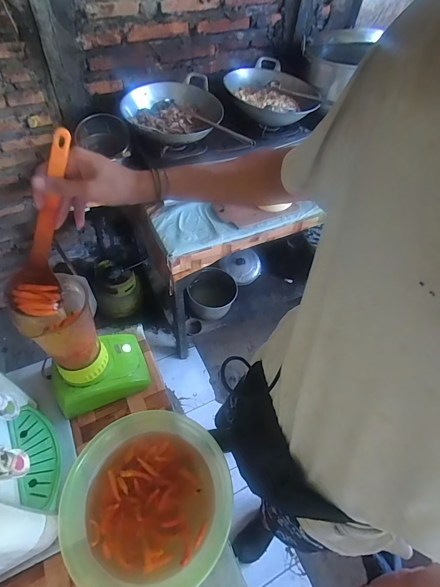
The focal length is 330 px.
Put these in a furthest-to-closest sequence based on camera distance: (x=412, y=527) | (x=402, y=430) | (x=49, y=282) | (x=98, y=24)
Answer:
(x=98, y=24) → (x=49, y=282) → (x=412, y=527) → (x=402, y=430)

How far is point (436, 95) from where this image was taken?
222mm

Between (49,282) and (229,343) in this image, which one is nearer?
(49,282)

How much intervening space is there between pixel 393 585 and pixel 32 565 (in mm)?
622

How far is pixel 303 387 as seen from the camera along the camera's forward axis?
17.31 inches

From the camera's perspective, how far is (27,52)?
103.8 cm

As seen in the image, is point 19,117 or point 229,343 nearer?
point 19,117

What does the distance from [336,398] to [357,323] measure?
110 mm

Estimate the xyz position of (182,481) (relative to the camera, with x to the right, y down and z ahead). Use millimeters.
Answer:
(-76, 379, 657)

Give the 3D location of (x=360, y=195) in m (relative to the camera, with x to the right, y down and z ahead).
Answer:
(0.133, -0.093, 0.308)

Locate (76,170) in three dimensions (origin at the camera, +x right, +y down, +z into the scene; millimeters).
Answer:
(-190, -162, 431)

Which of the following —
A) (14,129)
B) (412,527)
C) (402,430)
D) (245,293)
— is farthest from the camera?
(245,293)

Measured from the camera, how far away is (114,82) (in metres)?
1.20

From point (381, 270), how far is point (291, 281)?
1.53m

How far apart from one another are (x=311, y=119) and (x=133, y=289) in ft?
3.68

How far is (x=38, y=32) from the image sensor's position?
101.5 cm

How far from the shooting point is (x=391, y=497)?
35.3 centimetres

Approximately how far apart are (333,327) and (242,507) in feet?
4.16

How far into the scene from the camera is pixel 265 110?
1.17 m

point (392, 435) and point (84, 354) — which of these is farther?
point (84, 354)

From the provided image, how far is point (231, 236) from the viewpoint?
113.6cm

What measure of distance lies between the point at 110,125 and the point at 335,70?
902 millimetres

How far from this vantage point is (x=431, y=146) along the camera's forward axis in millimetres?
227
